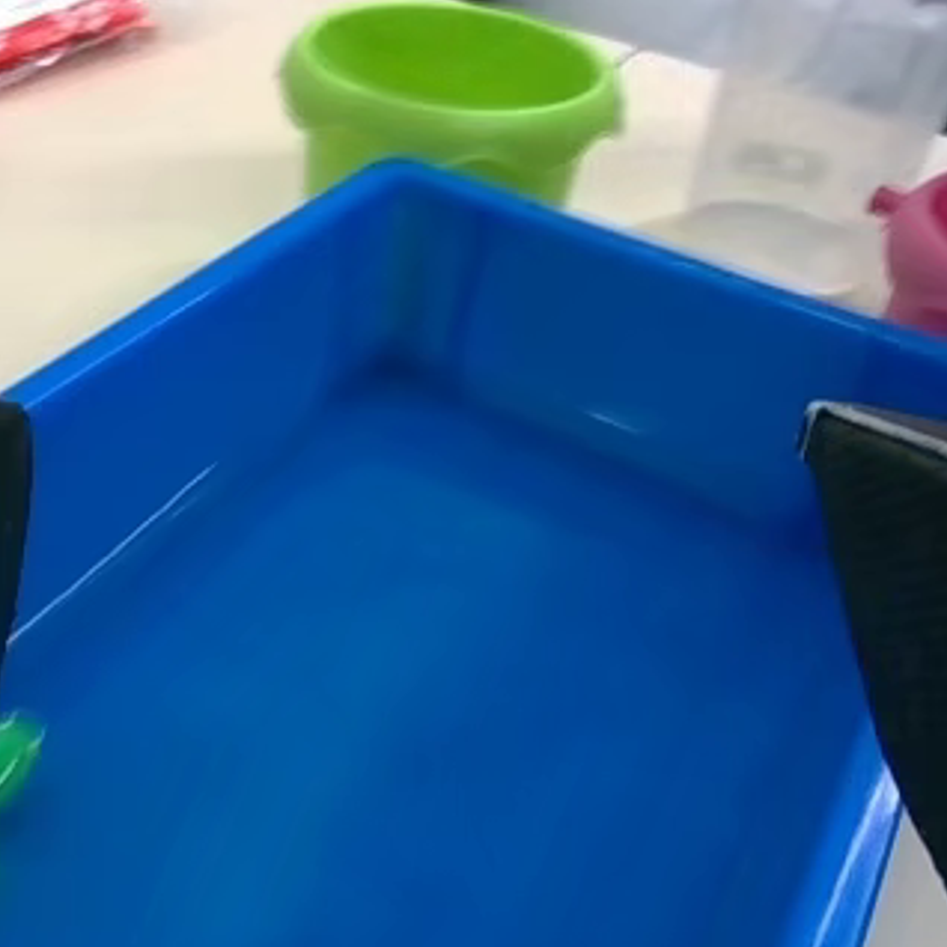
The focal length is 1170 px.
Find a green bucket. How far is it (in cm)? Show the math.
Position in the image: (358, 108)
Edge pixels: (283, 93), (622, 109)
Span in the image = √((622 − 283)² + (109 − 93)²) = 339 px
Physical span ≈ 10.4 cm
Distance = focal length × physical span / span in the image = 1170 × 10.4 / 339 = 35.9 cm
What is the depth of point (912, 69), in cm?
38.3
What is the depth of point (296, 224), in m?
0.31
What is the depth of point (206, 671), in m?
0.27
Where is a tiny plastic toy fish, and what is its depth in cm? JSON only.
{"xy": [13, 743], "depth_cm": 23.5}
